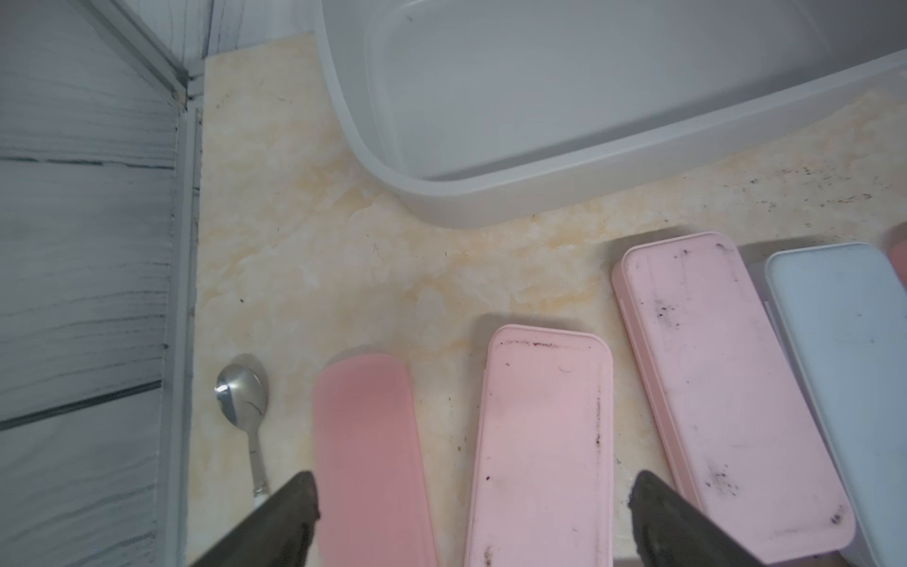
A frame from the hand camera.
- gripper approach distance the silver spoon near [242, 393] (centimetres): 12.2
- the silver spoon near [242, 393] left/right from fingers (centimetres): left: 16.7
